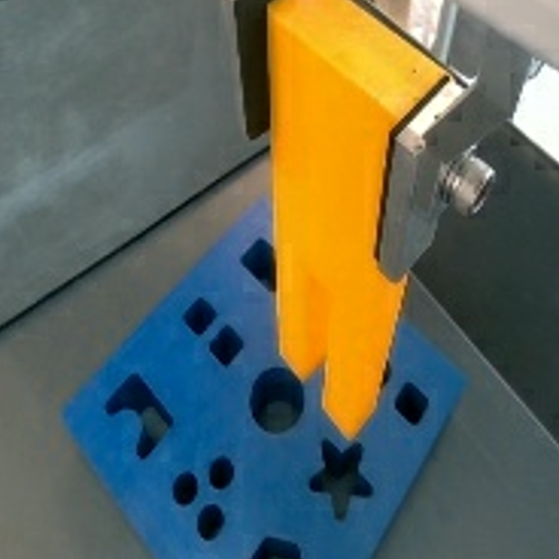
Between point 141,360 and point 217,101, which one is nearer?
point 141,360

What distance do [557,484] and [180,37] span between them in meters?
0.49

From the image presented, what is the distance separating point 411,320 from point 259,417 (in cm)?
16.3

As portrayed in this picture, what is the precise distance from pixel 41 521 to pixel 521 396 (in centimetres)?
41.3

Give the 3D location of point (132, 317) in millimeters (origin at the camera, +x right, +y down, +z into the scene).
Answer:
(-142, 27, 469)

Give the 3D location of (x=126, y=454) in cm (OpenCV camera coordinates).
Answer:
(-11.3, 9.7, 35.9)

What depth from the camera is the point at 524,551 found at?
362mm

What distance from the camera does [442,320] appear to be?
1.487 ft

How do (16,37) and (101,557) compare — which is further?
(16,37)

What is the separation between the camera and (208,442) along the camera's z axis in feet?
1.18

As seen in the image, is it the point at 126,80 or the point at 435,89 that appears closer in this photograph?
the point at 435,89

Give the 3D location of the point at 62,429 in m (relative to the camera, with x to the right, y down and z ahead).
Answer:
(-0.188, 0.098, 0.422)

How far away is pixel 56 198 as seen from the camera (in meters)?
0.47

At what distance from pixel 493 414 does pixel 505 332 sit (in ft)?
0.18

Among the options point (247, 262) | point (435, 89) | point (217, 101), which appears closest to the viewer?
point (435, 89)

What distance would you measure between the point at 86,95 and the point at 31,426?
24.3 centimetres

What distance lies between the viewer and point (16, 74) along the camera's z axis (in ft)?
1.51

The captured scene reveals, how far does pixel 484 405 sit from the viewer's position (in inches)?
16.30

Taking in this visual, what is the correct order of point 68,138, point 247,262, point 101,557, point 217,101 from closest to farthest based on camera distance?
point 101,557, point 247,262, point 68,138, point 217,101

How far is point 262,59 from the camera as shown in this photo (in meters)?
0.14

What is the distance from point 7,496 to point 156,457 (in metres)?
0.14

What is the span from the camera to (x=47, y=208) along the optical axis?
18.59 inches

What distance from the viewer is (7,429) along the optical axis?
1.392 feet
